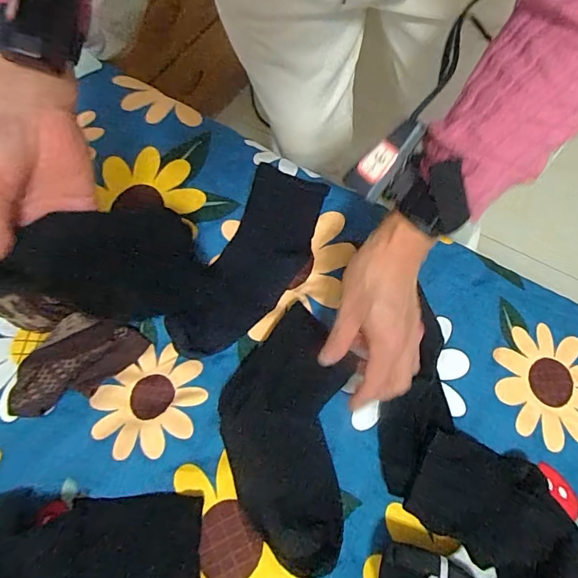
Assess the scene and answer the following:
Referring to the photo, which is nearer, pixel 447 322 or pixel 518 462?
pixel 518 462

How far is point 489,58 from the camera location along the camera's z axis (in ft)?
0.865

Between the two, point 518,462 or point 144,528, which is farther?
point 144,528

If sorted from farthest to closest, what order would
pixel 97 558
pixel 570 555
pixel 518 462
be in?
pixel 97 558
pixel 518 462
pixel 570 555

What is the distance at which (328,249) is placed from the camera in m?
0.478

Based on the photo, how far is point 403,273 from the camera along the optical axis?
0.334 m

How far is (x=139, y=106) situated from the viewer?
563mm

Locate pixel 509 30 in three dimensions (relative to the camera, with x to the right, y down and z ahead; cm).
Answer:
(13.9, -16.3, 25.2)

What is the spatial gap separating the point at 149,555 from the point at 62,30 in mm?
412

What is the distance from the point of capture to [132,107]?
0.563 m

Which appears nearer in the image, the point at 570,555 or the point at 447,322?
the point at 570,555

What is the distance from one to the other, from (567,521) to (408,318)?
0.200m

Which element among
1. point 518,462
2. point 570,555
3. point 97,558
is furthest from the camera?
point 97,558

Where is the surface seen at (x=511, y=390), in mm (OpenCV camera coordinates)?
(212, 95, 415)

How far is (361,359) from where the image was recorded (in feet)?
1.416

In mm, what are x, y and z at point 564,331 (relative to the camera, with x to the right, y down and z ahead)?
(278, 42, 428)

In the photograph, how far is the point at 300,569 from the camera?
39.0 cm

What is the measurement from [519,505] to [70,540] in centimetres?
38.2

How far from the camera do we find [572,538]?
1.108 ft

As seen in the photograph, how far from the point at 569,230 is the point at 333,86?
1.308m

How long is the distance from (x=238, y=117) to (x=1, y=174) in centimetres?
110.4

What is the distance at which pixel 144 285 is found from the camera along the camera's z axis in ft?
1.558

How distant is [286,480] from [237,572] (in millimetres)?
79
